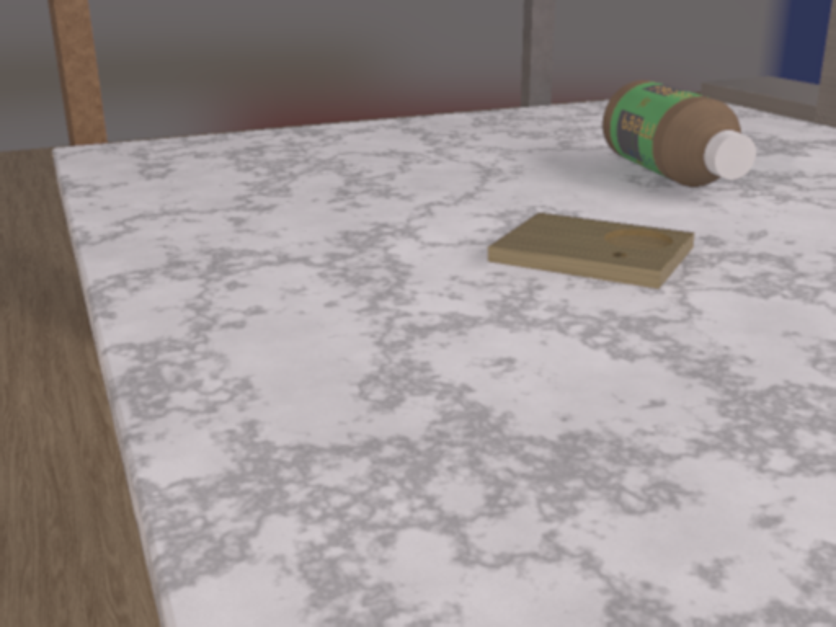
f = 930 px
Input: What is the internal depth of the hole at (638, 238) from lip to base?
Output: 0.4 centimeters.
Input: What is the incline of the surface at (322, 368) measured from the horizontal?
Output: 0 degrees.
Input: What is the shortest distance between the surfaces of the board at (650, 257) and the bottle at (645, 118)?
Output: 9.9 centimeters.
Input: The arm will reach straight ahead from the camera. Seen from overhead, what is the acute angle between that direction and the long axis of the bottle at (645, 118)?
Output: 14 degrees.
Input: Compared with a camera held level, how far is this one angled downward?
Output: 22 degrees.
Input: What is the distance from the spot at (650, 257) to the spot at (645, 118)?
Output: 21.1 centimeters.
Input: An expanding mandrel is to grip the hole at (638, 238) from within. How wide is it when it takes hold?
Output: 3.8 centimeters.
